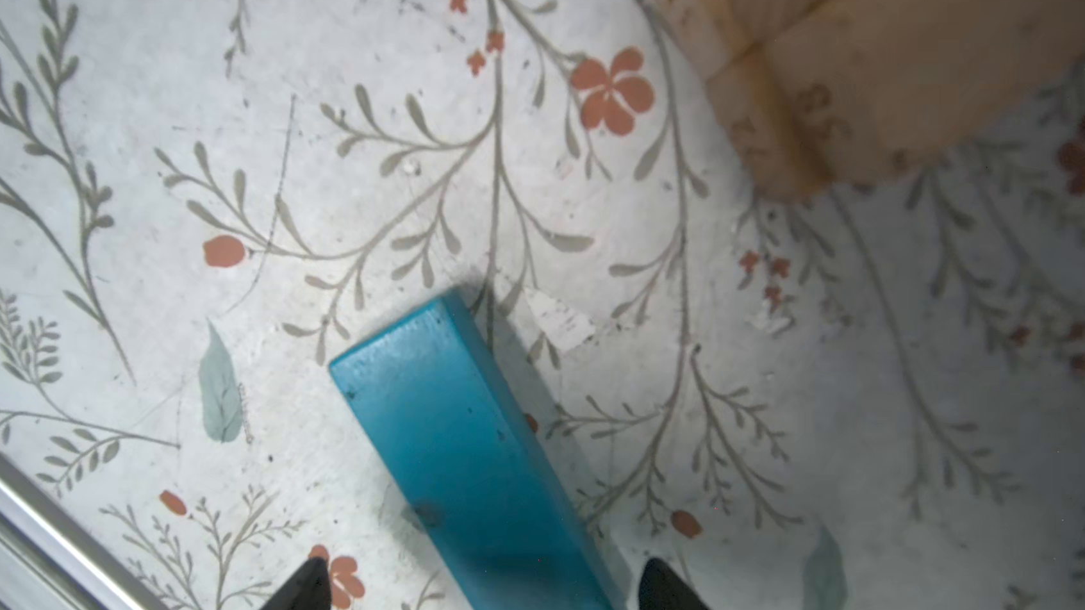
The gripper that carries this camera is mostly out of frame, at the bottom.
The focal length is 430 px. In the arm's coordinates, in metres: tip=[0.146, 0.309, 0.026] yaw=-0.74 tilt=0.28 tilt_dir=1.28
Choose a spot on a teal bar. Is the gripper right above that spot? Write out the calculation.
Teal bar: pixel (470, 481)
Going straight down, the gripper lands at: (483, 567)
Error right in the picture ≈ -0.003 m
Error up in the picture ≈ 0.021 m
Picture right, in the arm's axes = (cos(yaw), sin(yaw)) = (cos(-0.74), sin(-0.74)) = (0.738, -0.674)
Picture up, in the arm's axes = (-sin(yaw), cos(yaw)) = (0.674, 0.738)
Move = error right · picture right + error up · picture up = -0.003 · (0.738, -0.674) + 0.021 · (0.674, 0.738) = (0.012, 0.018) m
New position = tip + move = (0.146, 0.309) + (0.012, 0.018) = (0.158, 0.327) m
Distance to move = √(0.012² + 0.018²) = 0.022 m
Lined up (within 0.02 m)? 0.022 ≥ 0.02, so no
